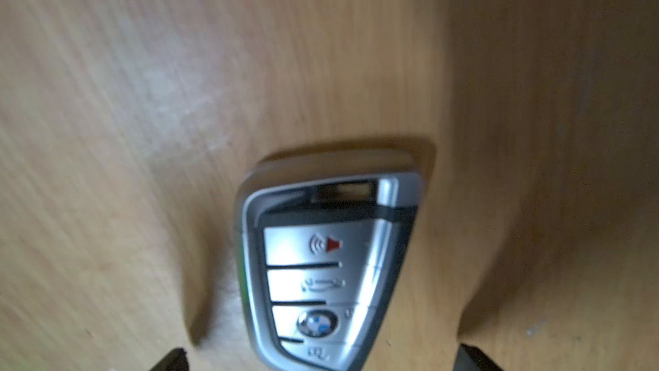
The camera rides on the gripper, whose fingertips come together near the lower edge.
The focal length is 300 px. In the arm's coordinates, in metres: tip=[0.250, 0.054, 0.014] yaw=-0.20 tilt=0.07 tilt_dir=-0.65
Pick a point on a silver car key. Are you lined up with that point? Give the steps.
Silver car key: pixel (327, 273)
Spot straight below the gripper: (318, 361)
Offset right in the picture ~ 0.002 m
Offset up in the picture ~ 0.038 m
Picture right, in the arm's axes = (cos(yaw), sin(yaw)) = (cos(-0.20), sin(-0.20)) = (0.980, -0.199)
Picture up, in the arm's axes = (-sin(yaw), cos(yaw)) = (0.199, 0.980)
Move = offset right * picture right + offset up * picture up = 0.002 * (0.980, -0.199) + 0.038 * (0.199, 0.980) = (0.010, 0.037) m
New position = tip + move = (0.250, 0.054) + (0.010, 0.037) = (0.260, 0.091) m
Distance to move = sqrt(0.010**2 + 0.037**2) = 0.038 m
Lined up (within 0.02 m)? 0.038 >= 0.02, so no
